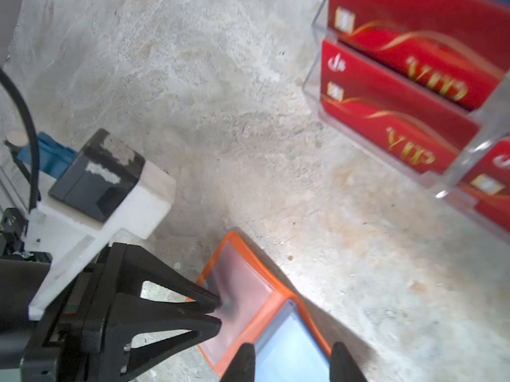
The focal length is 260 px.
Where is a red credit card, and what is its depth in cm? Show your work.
Position in the image: (390, 110)
Edge pixels: (321, 74), (459, 151)
Size in the image = √((459 - 321)² + (151 - 74)²) = 158 px
Physical size ≈ 8.4 cm
Depth = focal length × physical size / size in the image = 260 × 8.4 / 158 = 13.8 cm
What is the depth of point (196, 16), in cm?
23.0
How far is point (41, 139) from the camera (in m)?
0.116
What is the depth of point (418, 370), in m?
0.163
